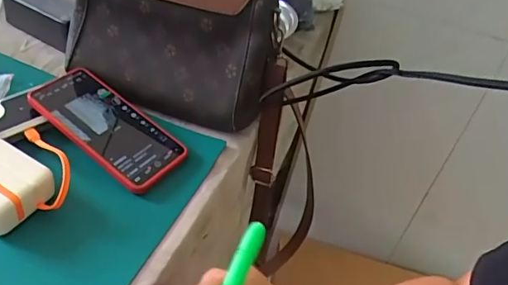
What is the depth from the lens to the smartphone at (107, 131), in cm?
48.5
